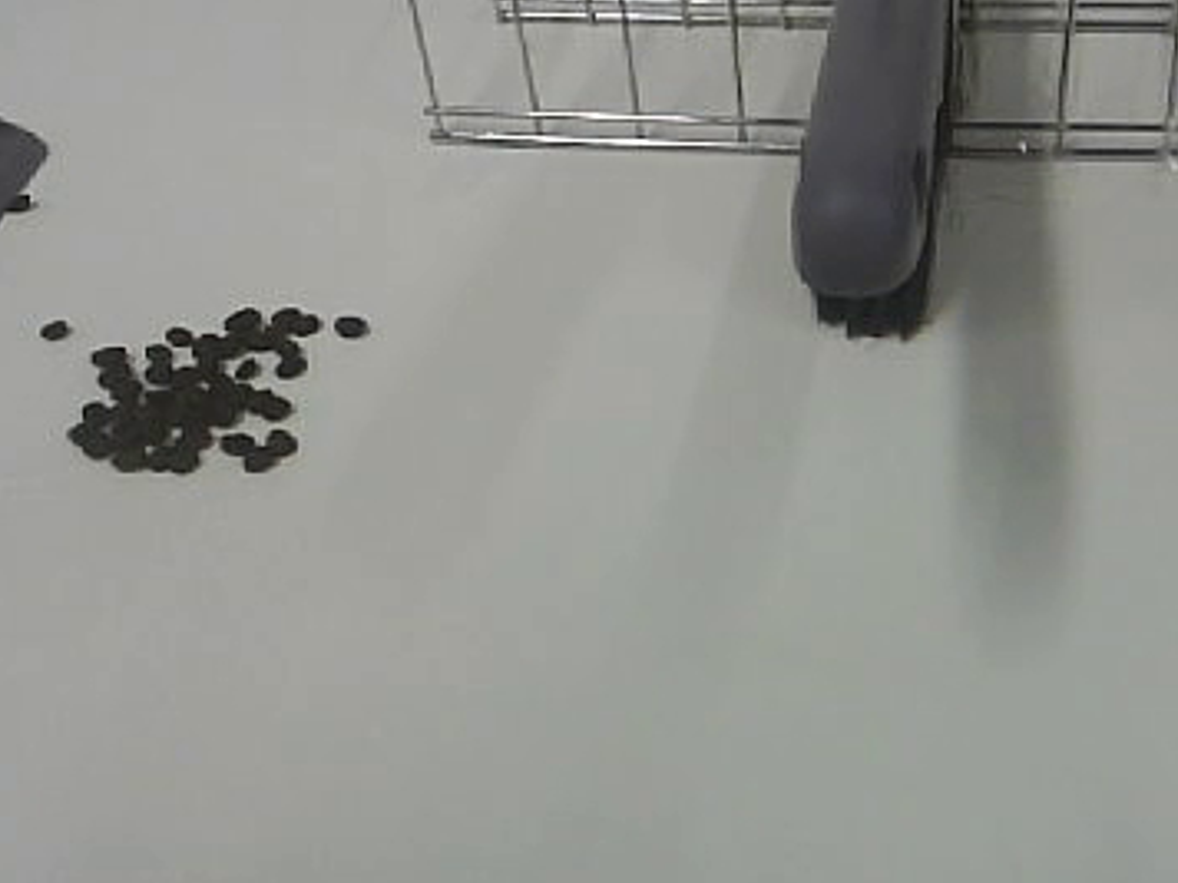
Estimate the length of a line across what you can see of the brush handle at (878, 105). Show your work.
True span ≈ 2.7 cm
Endpoints: (815, 97), (936, 113)
Apparent span = sqrt((936 - 815)^2 + (113 - 97)^2) = 122 px
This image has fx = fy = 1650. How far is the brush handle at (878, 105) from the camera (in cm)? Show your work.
Distance = focal length * true span / apparent span = 1650 * 2.7 / 122 = 36.5 cm
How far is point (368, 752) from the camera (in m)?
0.42
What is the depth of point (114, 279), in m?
0.55
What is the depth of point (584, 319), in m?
0.53
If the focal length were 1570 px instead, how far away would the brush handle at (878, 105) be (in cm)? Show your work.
Distance = focal length * true span / apparent span = 1570 * 2.7 / 122 = 34.7 cm
